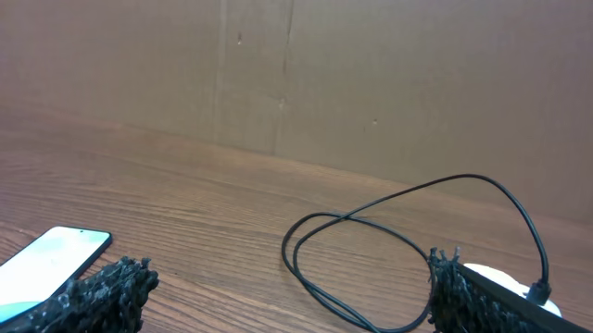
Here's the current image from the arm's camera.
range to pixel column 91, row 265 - 0.32 metres
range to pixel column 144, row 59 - 0.66 metres
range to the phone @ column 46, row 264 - 0.31 metres
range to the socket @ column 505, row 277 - 0.35 metres
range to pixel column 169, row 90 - 0.67 metres
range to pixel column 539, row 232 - 0.51 metres
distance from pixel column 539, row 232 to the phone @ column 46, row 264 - 0.70 metres
